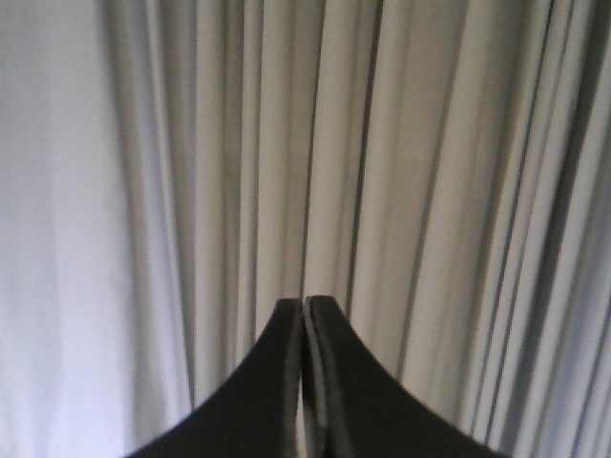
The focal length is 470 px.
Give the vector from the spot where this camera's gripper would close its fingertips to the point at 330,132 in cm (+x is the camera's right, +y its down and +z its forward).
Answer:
(4.3, -19.3, 82.2)

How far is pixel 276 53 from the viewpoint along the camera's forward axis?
2.922 feet

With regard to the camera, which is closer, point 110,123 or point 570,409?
point 110,123

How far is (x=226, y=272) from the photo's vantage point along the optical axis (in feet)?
3.605

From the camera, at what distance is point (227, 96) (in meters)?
0.958

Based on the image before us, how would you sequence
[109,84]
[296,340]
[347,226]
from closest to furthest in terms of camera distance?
[296,340]
[109,84]
[347,226]

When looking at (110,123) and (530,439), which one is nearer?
(110,123)

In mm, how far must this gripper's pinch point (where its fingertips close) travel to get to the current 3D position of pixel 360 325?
995

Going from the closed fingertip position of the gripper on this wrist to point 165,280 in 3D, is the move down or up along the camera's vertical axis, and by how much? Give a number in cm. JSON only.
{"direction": "down", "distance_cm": 12.1}

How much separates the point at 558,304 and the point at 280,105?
0.734 meters

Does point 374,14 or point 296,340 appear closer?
point 296,340

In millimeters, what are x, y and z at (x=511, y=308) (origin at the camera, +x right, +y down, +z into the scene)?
(443, 209, 1050)

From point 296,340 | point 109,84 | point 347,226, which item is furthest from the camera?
point 347,226

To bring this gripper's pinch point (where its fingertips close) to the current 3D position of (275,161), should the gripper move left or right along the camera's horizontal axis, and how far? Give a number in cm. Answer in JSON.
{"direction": "left", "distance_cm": 6.9}

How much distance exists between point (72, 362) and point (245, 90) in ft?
2.221

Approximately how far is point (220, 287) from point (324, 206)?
1.039ft

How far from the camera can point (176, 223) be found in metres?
1.029

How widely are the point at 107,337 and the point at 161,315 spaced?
132 millimetres

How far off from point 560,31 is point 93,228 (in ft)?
3.155

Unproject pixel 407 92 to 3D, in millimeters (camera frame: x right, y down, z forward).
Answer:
(196, -245, 955)

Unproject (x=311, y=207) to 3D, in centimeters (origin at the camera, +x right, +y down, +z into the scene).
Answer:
(0.5, -1.3, 99.4)

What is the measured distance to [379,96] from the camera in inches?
36.63

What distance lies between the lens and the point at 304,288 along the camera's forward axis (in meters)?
1.069

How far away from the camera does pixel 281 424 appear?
0.066 m

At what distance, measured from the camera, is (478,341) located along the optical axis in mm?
1073

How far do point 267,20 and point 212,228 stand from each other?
0.442 metres

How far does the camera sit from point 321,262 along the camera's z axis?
104.4 centimetres
